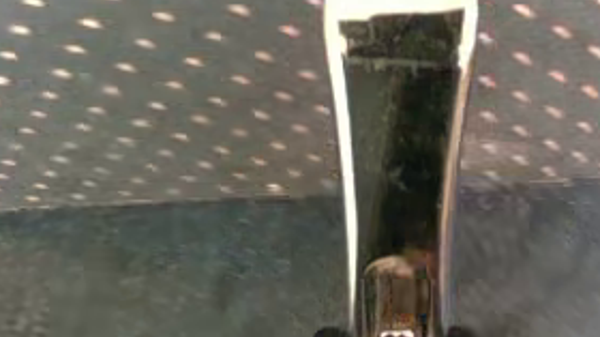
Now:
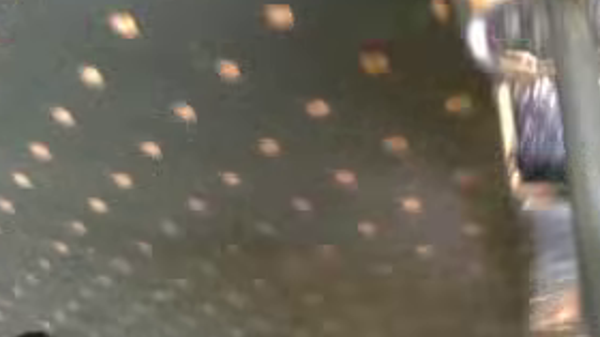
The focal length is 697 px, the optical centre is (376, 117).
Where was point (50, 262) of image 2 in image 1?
[52, 98]
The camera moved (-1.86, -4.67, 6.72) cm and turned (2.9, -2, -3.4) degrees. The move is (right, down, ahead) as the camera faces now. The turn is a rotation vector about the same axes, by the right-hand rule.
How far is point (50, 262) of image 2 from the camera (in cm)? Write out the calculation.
Match in image 1: (52, 98)
Lens distortion: small
Without the rotation = (52, 98) rotated by (-2.9, 2, 3.4) degrees = (82, 115)
Parallax in y = 115 - 262 = -147 px
Pixels from centre = 115 - 117 = -2 px
Depth = (focal length * move down - pixels from centre * move ahead) / parallax = (697 * (-4.67) - (-2) * 6.72) / (-147) = (-3254.99 - (-13.44)) / (-147) = -3241.55 / (-147) = 22.1 cm
